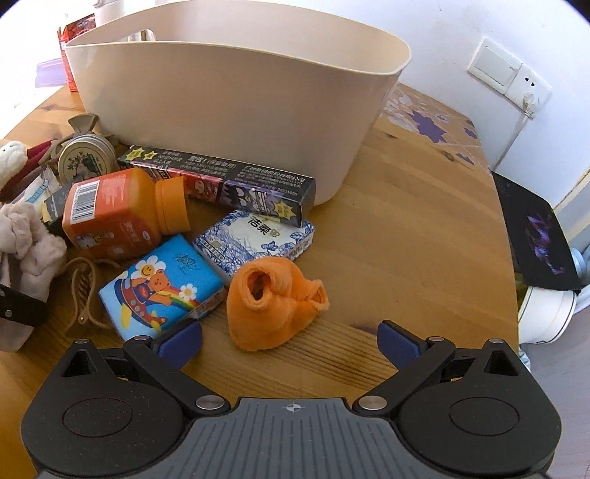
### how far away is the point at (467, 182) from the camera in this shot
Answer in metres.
About 0.262 m

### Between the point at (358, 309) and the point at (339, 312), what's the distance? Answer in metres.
About 0.013 m

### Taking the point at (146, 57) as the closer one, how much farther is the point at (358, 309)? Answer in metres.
About 0.054 m

